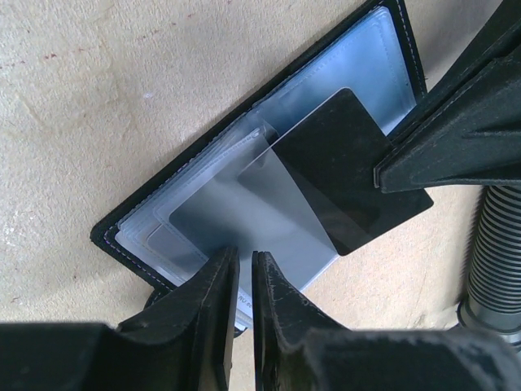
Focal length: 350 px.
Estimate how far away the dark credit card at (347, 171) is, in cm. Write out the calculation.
Actual span ~ 4.1 cm
Edge pixels: (305, 198), (390, 145)
Apparent span = sqrt((390 - 305)**2 + (198 - 145)**2) = 100 px
Depth = focal length * actual span / apparent span = 350 * 4.1 / 100 = 14.3 cm
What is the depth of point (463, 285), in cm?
30.9
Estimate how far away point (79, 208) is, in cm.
12.8
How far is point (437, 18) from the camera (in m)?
0.164
